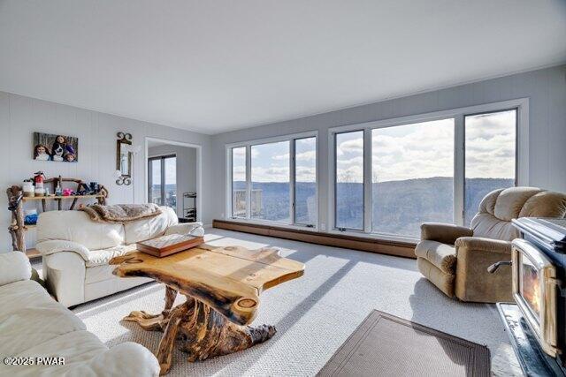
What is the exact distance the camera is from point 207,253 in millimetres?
1895

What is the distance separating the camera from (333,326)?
2.00m

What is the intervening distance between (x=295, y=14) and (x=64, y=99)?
4.09 metres

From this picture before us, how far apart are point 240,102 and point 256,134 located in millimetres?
1583

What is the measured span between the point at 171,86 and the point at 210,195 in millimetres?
3552

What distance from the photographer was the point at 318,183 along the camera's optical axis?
4.80m

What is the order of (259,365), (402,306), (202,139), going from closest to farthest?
(259,365) < (402,306) < (202,139)

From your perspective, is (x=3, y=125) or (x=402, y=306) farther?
(x=3, y=125)

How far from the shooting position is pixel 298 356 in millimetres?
1656

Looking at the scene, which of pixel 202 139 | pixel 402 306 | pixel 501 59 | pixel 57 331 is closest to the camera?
pixel 57 331

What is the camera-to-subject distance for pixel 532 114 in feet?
9.78

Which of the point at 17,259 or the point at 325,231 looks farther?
the point at 325,231

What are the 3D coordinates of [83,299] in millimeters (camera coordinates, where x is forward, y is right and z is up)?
(2275, -1853, -1036)

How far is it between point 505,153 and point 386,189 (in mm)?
1591

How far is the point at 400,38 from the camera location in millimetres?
2361

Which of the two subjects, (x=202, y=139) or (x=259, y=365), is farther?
(x=202, y=139)

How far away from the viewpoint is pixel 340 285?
9.07 feet

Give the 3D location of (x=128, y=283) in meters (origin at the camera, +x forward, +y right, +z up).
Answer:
(2.60, -1.64, -1.01)

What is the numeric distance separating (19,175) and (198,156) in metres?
3.31

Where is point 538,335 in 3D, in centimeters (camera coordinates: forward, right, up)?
(126, 131, -76)

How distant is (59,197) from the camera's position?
3.83 metres

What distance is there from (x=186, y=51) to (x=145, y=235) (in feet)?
7.46

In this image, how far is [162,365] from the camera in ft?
4.91
